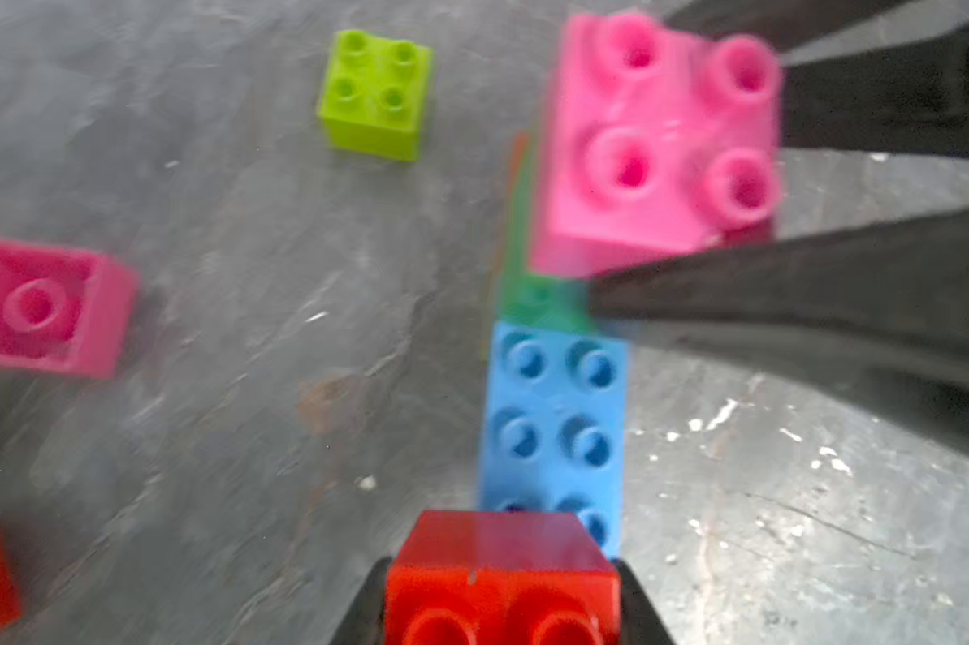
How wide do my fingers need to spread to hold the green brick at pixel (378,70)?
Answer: 33 millimeters
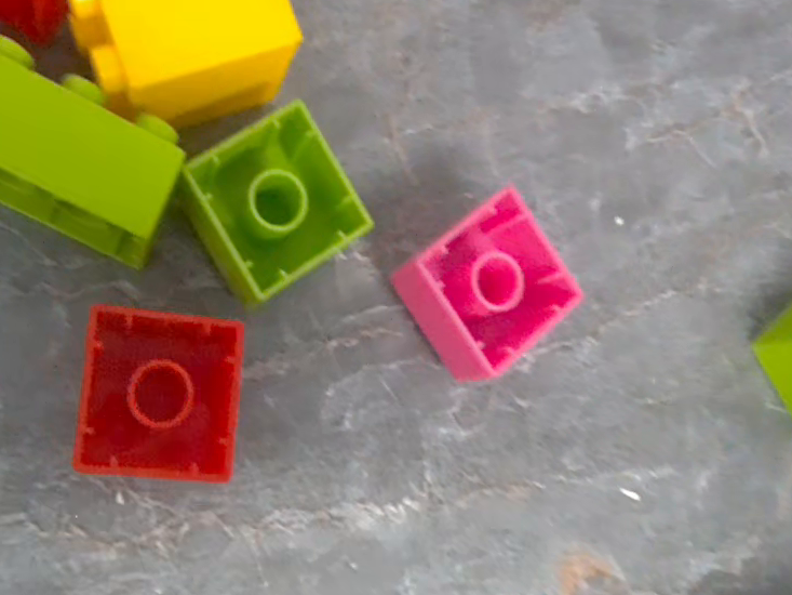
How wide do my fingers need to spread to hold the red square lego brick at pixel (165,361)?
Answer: 32 millimeters
